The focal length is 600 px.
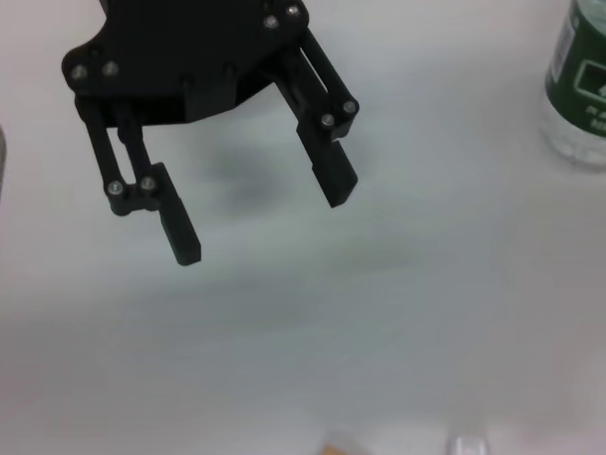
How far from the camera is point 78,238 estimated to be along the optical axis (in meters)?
0.31

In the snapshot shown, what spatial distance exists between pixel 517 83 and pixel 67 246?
0.808ft

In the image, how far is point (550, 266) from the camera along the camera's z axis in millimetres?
271

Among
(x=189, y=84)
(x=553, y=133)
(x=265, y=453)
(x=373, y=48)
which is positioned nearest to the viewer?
(x=189, y=84)

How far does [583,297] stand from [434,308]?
6.3 cm

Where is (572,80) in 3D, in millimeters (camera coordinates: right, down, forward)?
(112, -61, 253)

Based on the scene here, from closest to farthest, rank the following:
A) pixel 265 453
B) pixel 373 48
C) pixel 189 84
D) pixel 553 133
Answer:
pixel 189 84
pixel 265 453
pixel 553 133
pixel 373 48

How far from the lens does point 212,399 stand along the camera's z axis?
261mm

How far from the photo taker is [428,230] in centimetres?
28.6

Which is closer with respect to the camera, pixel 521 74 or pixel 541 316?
pixel 541 316

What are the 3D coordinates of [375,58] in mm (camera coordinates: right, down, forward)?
(40, -94, 338)

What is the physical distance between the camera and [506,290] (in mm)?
268

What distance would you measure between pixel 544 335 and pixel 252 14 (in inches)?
6.91

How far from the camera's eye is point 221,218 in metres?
0.30

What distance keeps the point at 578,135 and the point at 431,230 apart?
77 mm

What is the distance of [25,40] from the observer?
14.86 inches

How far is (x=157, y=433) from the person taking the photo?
0.844 feet

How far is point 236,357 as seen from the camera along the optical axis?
26.8 cm

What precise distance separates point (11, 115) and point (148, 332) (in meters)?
0.16

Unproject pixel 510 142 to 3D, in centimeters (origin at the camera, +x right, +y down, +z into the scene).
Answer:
(10.4, -4.3, 30.3)

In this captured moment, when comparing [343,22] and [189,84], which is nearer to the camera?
[189,84]

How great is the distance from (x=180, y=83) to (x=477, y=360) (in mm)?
165

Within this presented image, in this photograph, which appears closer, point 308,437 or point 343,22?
point 308,437
